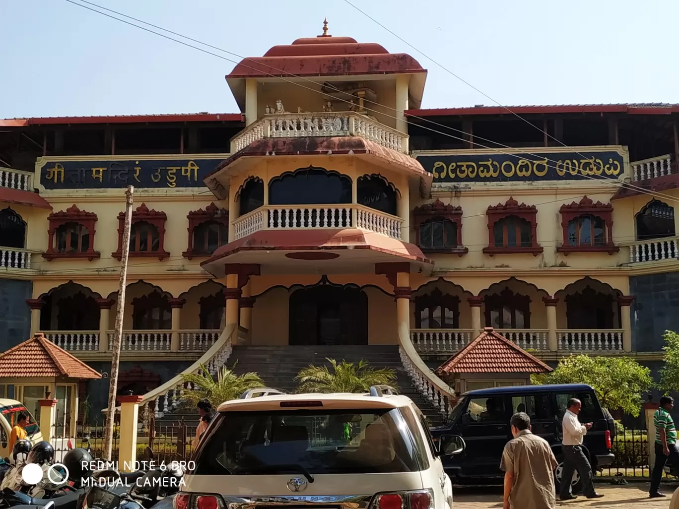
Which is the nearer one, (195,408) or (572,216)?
(195,408)

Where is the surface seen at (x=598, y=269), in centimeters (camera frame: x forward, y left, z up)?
(2186, -775, -45)

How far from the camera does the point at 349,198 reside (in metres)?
19.5

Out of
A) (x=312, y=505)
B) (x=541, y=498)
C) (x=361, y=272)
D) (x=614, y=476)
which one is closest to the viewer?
(x=312, y=505)

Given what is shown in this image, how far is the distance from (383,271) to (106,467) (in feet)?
44.9

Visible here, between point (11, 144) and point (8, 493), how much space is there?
853 inches

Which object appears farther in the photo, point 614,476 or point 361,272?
point 361,272

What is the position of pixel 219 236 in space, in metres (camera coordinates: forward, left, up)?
(23.44, 3.85, 0.57)

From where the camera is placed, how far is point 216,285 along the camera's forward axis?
2364 cm

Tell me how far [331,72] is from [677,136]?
1043 cm

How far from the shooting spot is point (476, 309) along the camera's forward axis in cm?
2219

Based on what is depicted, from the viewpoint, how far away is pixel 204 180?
21.7m

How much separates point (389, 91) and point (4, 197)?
1238 centimetres

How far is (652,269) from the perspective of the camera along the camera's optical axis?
2114 cm

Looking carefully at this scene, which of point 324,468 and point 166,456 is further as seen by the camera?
point 166,456

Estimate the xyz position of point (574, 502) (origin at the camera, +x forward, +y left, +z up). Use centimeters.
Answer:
(1057, -340, -359)

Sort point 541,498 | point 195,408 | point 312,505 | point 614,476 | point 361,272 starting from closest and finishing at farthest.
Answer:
1. point 312,505
2. point 541,498
3. point 614,476
4. point 195,408
5. point 361,272

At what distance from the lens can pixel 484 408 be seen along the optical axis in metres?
11.8

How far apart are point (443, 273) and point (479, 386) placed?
812 cm

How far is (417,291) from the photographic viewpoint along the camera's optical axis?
75.6 feet

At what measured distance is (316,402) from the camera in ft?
14.8

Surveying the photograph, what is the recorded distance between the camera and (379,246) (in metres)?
18.8

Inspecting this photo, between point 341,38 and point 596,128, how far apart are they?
350 inches
